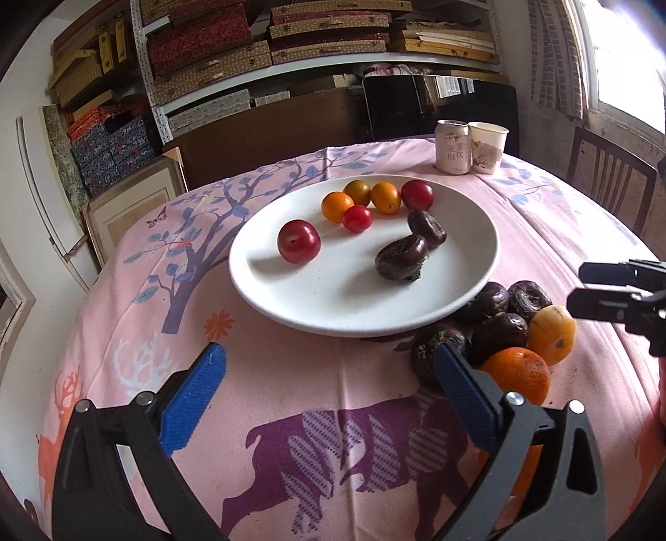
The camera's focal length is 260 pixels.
Suppose the picture is mirrored top-to-bottom. Is the red tomato at 299,243 then to the left or right of the dark brown fruit at 528,297?
(A) right
(B) left
Answer: B
Which side, left or right, should the arm veer to deliberately nudge the dark brown fruit at 528,297?
(A) left
(B) right
Answer: B
Would a coin placed midway between the red tomato at 299,243 and the orange at 516,368 be on the right of the orange at 516,368 in the photo?
(A) yes
(B) no
Answer: B
